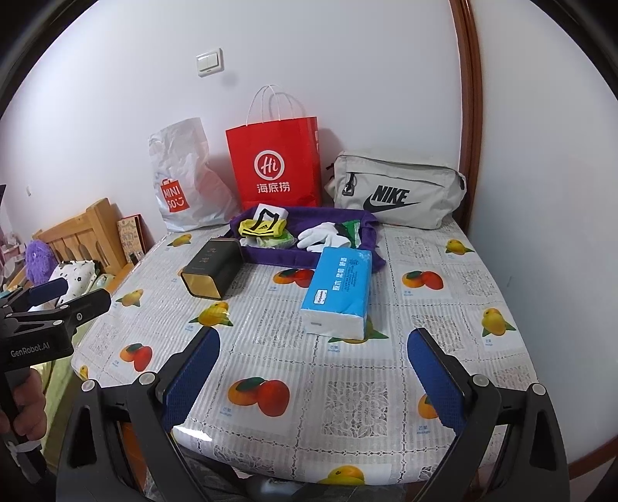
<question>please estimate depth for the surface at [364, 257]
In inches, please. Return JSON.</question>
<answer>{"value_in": 15.6}</answer>
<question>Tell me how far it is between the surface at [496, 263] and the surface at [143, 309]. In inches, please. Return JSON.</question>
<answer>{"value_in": 35.7}</answer>
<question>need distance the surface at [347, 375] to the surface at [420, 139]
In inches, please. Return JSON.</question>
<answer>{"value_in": 27.2}</answer>
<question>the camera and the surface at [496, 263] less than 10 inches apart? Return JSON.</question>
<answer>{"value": false}</answer>
